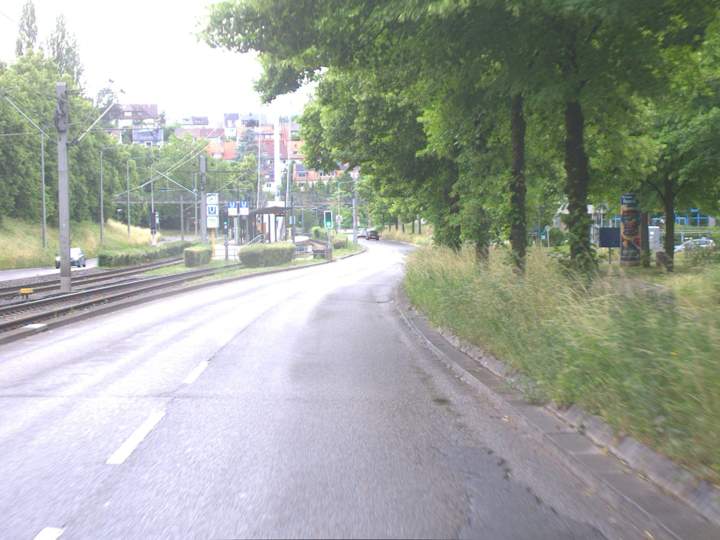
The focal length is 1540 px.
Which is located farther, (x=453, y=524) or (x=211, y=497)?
(x=211, y=497)

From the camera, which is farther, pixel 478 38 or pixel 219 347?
pixel 219 347

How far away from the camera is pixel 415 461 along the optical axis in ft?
37.2

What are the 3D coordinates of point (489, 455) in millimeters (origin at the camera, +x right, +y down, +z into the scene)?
(982, 1394, 11718)

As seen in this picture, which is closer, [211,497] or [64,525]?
[64,525]

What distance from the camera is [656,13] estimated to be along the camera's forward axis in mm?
17413

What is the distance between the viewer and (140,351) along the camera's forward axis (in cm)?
2209

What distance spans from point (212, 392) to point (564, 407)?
4370 mm

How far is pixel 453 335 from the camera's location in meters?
25.4

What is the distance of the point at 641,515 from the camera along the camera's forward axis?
8687 millimetres

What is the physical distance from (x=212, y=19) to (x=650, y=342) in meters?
9.75

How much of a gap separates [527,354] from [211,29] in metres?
5.59

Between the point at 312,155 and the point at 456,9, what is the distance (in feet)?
125

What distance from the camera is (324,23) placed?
60.3ft

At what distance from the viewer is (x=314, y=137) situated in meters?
53.7

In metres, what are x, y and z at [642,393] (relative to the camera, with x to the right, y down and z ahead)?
(1.86, 0.80, 10.18)

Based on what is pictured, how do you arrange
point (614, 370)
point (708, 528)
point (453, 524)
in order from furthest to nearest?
point (614, 370) → point (453, 524) → point (708, 528)

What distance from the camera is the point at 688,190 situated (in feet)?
203

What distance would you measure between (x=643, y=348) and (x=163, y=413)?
5.36 m

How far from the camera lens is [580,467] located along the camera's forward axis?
1074 centimetres

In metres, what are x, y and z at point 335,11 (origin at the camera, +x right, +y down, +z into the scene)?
(-0.32, -3.26, 19.51)

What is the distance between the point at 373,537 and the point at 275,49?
11.7 meters

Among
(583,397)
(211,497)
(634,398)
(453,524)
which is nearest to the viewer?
(453,524)
